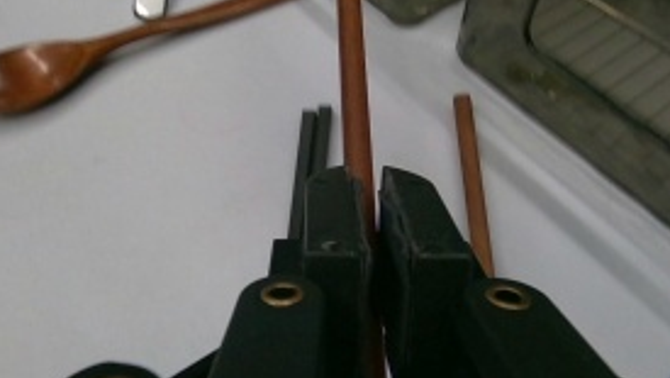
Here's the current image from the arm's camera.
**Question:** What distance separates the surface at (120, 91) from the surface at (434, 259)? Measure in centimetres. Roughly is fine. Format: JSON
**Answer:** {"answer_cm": 22}

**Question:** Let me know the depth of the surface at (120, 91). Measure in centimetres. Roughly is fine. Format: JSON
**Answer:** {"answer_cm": 25}

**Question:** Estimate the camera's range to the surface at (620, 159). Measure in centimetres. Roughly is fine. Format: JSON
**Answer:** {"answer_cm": 20}

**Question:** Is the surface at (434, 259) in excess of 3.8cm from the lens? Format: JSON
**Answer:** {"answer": true}

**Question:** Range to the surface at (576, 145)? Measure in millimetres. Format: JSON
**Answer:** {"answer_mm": 212}

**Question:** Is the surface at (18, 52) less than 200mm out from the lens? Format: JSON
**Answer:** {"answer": false}

